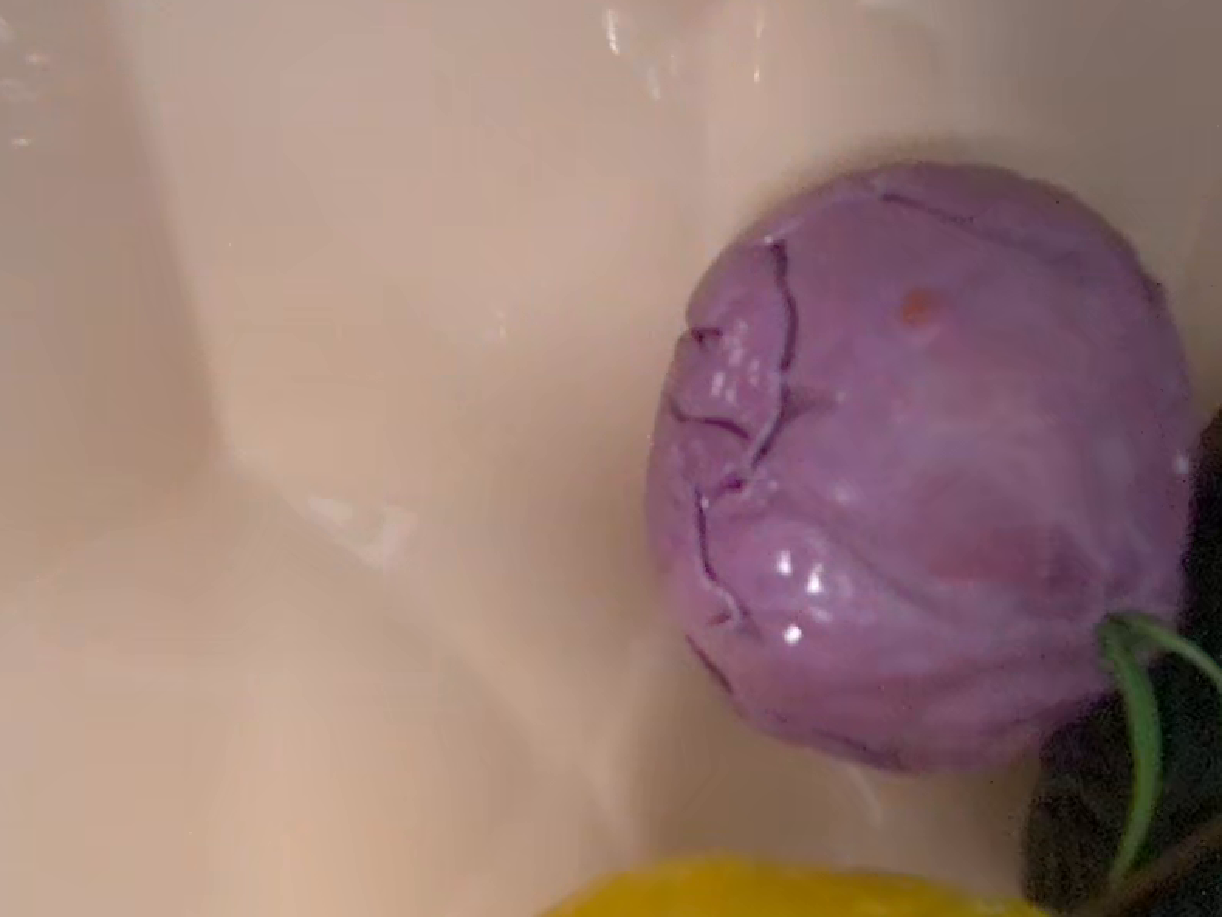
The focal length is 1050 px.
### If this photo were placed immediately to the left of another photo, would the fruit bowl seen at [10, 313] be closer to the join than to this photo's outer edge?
no

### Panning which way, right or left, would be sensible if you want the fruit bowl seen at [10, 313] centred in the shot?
left

